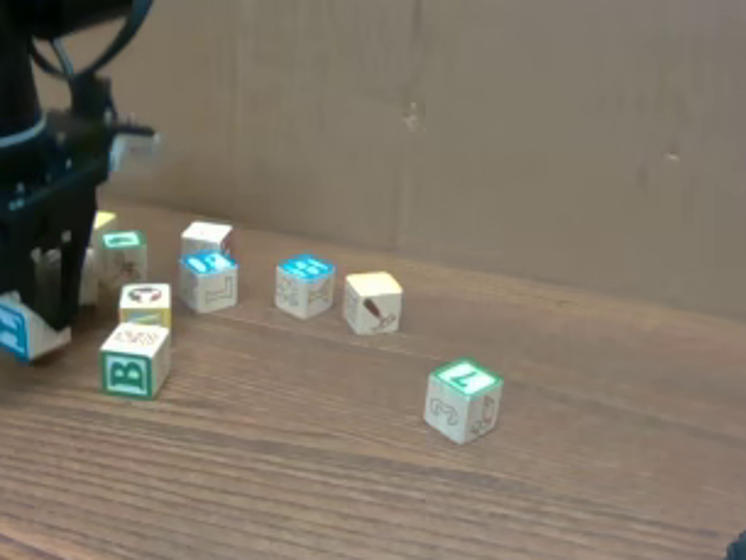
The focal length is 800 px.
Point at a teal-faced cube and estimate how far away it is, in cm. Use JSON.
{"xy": [306, 275], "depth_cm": 53.3}
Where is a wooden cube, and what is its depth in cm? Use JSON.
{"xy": [138, 348], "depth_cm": 43.6}
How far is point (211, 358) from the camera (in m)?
0.49
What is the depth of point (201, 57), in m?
0.65
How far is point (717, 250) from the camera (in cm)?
57.4
